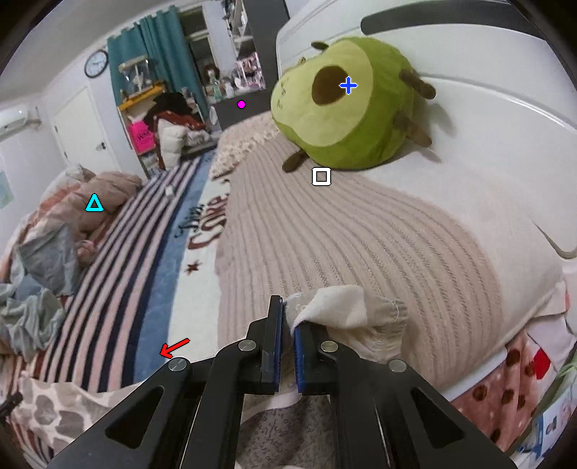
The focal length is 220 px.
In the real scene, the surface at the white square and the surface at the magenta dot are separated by 1.098 m, point to point.
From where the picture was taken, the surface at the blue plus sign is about 0.289 m away.
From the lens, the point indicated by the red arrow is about 0.269 m away.
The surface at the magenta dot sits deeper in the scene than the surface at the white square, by 0.757 m.
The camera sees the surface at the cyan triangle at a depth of 0.709 m.
